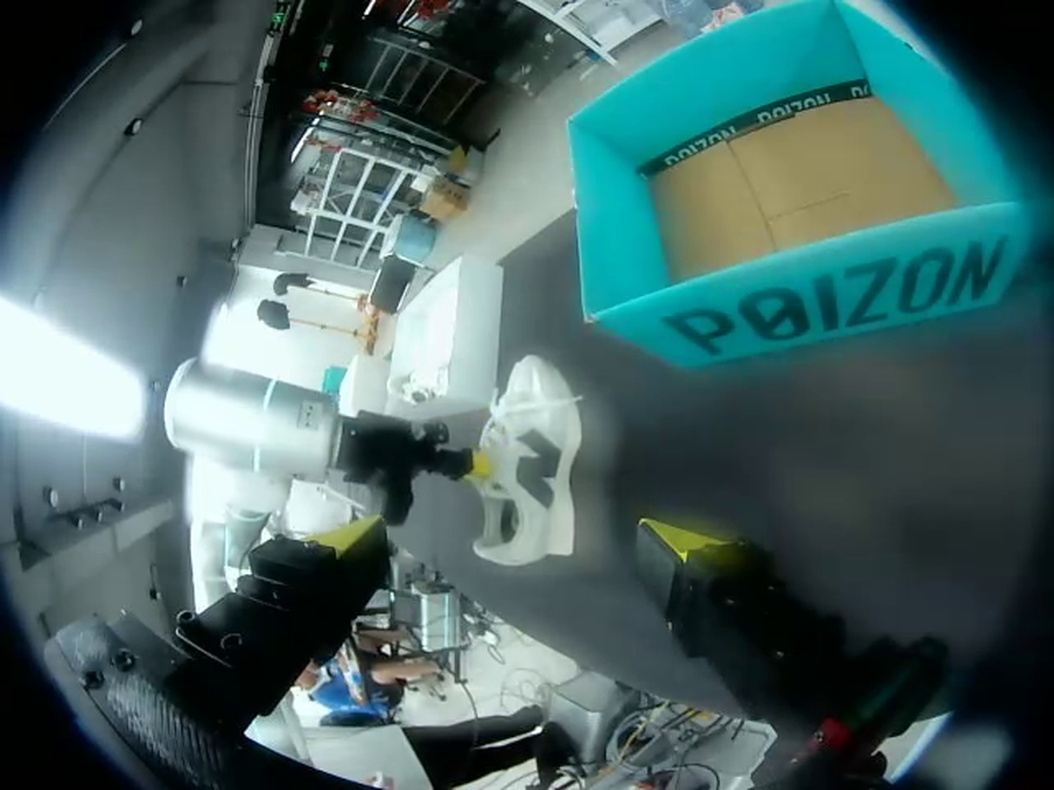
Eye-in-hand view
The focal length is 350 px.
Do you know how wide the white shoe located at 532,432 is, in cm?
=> 11.0 cm
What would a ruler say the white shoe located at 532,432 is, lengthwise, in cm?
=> 27.5 cm
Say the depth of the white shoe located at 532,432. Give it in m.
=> 0.441 m
